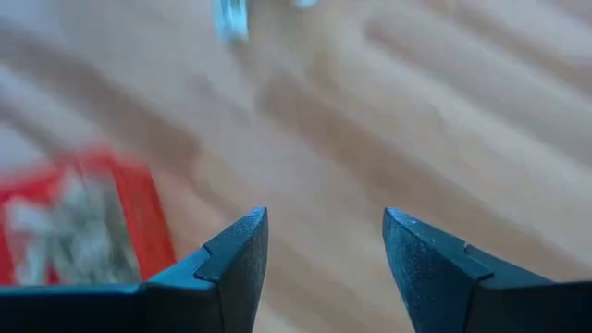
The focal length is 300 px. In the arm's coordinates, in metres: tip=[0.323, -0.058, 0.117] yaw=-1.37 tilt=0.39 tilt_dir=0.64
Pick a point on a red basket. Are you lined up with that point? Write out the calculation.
Red basket: at (33, 185)
Going straight down, the gripper lands at: (342, 191)
Gap right in the image ≈ -0.215 m
Gap up in the image ≈ 0.004 m
Image right, in the arm's axes = (cos(yaw), sin(yaw)) = (cos(-1.37), sin(-1.37)) = (0.199, -0.980)
Image up, in the arm's axes = (-sin(yaw), cos(yaw)) = (0.980, 0.199)
Move = gap right · image right + gap up · image up = -0.215 · (0.199, -0.980) + 0.004 · (0.980, 0.199) = (-0.039, 0.211) m
New position = tip + move = (0.323, -0.058) + (-0.039, 0.211) = (0.284, 0.153) m
Length of the move = √((-0.039)² + 0.211²) = 0.215 m
Lined up (within 0.02 m)? 0.215 ≥ 0.02, so no
